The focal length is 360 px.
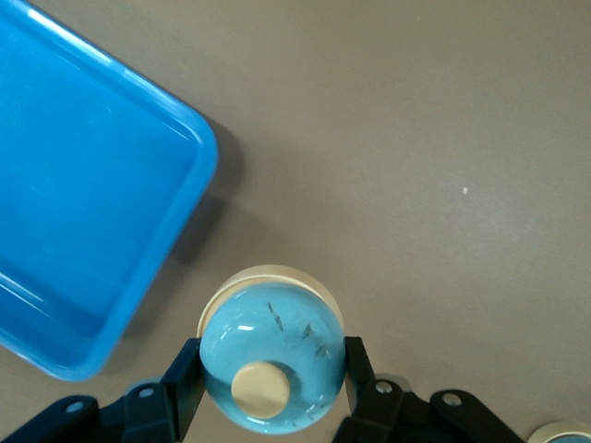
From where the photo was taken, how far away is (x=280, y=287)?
0.137 m

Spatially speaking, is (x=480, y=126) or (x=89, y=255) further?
(x=89, y=255)

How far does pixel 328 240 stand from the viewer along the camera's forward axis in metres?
0.301

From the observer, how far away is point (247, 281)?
14.5 cm

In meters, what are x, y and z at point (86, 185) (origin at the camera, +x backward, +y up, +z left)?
(-0.311, 0.032, 0.185)

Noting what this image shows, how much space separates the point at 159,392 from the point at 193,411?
0.102 ft

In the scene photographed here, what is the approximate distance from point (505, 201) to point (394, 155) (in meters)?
0.095

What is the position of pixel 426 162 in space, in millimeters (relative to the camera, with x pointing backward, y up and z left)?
(-284, 48, -103)

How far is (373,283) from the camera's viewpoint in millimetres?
302

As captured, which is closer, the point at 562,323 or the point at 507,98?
the point at 507,98

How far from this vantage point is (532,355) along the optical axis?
298mm

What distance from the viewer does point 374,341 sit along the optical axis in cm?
30.9

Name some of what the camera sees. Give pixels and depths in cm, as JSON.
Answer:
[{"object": "blue tray", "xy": [175, 231], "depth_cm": 27.9}, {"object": "bell", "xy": [272, 356], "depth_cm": 12.3}]

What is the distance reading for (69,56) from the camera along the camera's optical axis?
294mm

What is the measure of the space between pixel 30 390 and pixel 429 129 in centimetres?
44.5

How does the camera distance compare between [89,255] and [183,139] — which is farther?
[89,255]

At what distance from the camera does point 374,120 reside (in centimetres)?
28.4

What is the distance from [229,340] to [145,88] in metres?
0.216
